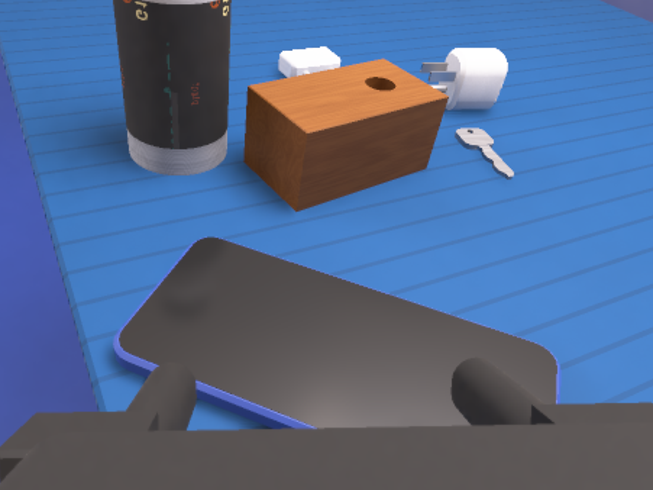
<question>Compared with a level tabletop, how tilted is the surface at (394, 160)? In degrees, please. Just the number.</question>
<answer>90</answer>
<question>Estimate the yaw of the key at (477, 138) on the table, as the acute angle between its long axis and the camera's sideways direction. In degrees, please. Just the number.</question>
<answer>73</answer>
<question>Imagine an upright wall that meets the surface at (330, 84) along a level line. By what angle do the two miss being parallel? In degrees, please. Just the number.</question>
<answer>90</answer>
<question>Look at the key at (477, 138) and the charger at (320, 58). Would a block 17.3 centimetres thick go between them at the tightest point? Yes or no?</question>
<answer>no</answer>
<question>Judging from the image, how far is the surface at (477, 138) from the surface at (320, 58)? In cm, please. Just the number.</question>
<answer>11.6</answer>
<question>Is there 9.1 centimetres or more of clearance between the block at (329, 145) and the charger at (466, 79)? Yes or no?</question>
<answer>no</answer>
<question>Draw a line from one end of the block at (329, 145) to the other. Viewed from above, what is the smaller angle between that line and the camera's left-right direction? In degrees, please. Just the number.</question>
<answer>37</answer>
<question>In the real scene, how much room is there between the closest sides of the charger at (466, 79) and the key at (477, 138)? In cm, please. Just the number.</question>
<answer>2.2</answer>
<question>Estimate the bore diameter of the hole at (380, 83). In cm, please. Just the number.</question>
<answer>1.6</answer>
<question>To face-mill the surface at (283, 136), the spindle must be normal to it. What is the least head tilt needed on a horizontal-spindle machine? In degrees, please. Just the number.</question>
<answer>0</answer>
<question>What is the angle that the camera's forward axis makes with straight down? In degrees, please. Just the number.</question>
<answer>51</answer>
